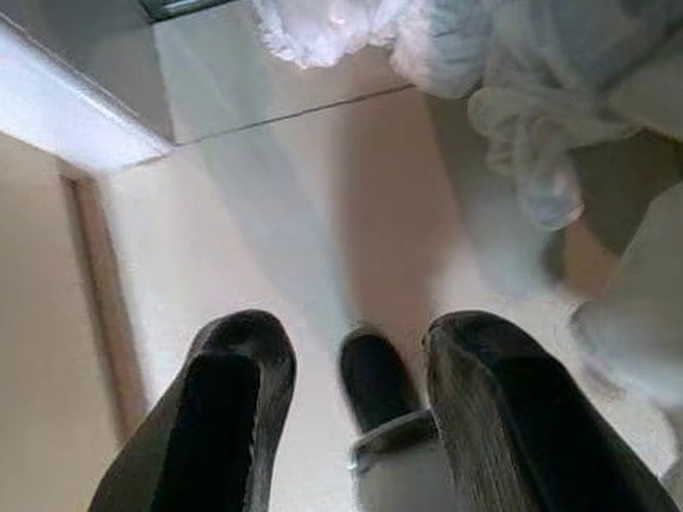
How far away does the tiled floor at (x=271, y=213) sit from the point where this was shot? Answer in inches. 26.0 in
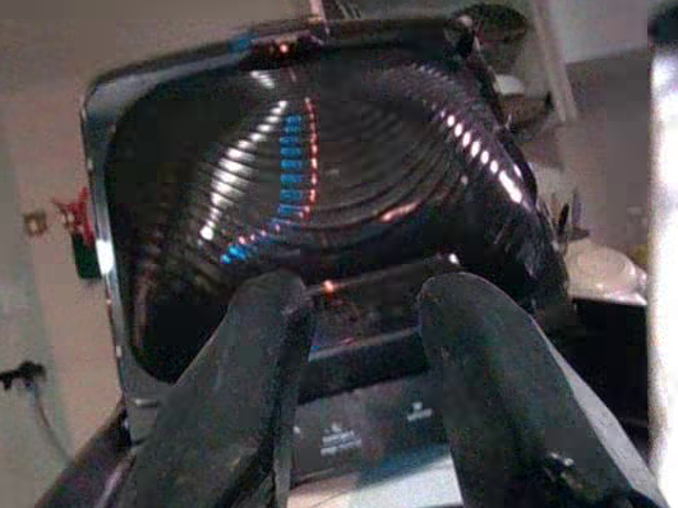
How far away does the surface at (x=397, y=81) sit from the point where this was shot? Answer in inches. 23.5 in
